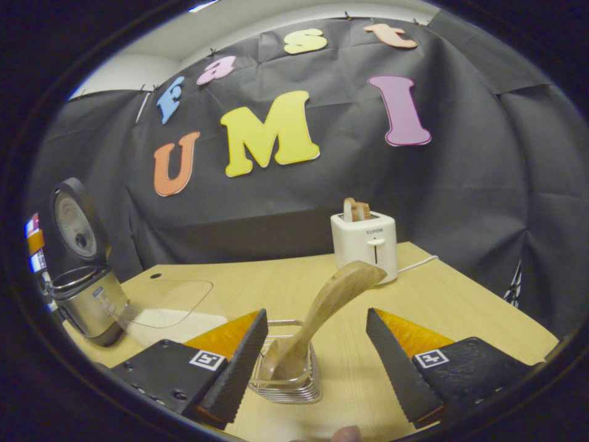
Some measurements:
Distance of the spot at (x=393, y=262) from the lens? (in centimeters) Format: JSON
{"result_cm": 39.9}
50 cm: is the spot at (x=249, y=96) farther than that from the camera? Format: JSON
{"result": true}
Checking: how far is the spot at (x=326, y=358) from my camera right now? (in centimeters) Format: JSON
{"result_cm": 21.6}
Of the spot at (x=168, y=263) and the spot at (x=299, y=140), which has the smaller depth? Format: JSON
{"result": "spot at (x=299, y=140)"}
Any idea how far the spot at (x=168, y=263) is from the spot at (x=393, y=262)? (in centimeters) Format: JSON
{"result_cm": 102.5}
